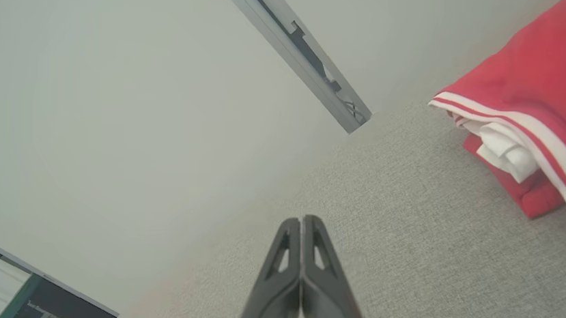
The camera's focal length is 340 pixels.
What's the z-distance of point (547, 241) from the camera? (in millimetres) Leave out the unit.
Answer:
177
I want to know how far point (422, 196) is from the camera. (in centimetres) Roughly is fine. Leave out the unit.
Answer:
27
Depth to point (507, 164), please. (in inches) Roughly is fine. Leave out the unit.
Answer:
8
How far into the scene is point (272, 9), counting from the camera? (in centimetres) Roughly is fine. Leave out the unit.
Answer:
68
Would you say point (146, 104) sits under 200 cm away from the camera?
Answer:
Yep
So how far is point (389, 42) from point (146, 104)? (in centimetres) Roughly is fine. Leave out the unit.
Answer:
53
